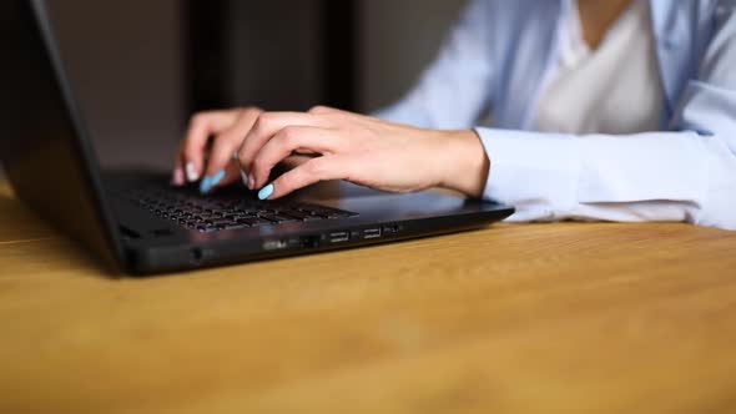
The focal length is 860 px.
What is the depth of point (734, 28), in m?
0.687
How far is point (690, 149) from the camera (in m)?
0.644
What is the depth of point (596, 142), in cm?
64.0
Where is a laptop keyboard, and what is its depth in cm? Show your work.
Location: (223, 210)
Edge pixels: (124, 195), (356, 215)
Size in the image = sqrt((356 - 124)^2 + (215 - 195)^2) = 233 px
True size: about 15.5 cm
Distance from the camera = focal length * true size / size in the image = 860 * 15.5 / 233 = 57.2 cm
